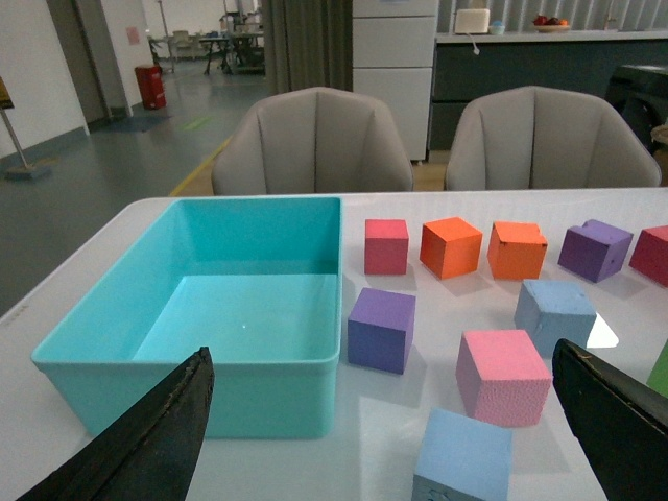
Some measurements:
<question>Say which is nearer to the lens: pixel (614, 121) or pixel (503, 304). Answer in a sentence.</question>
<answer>Pixel (503, 304) is nearer.</answer>
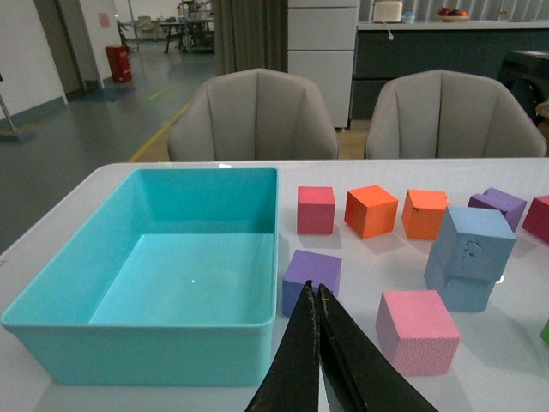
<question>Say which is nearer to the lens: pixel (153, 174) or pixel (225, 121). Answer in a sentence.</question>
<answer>Pixel (153, 174) is nearer.</answer>
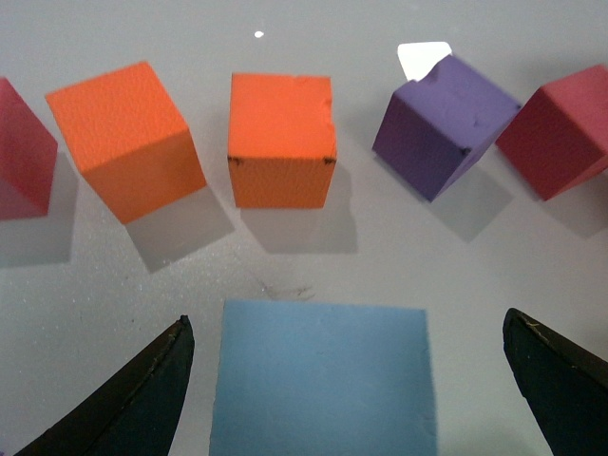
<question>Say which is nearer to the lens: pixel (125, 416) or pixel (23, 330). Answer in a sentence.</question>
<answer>Pixel (125, 416) is nearer.</answer>
